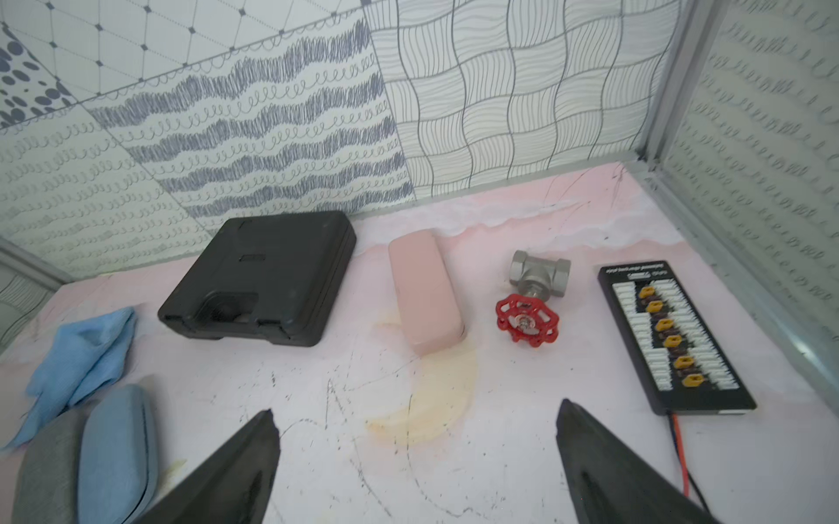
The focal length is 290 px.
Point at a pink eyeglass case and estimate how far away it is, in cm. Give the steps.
Position in the image: (424, 295)
Opposite edges: (397, 300), (451, 284)
Span in the image = √((451 - 397)² + (300 - 284)²) = 56 px
True span ≈ 6.9 cm
Depth = focal length · true span / span in the image = 290 · 6.9 / 56 = 35.7 cm
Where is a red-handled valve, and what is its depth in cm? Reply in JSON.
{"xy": [527, 319], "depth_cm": 29.2}
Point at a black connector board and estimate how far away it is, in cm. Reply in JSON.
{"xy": [671, 335], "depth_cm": 27.9}
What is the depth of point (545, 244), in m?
0.403
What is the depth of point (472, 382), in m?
0.314
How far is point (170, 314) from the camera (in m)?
0.393
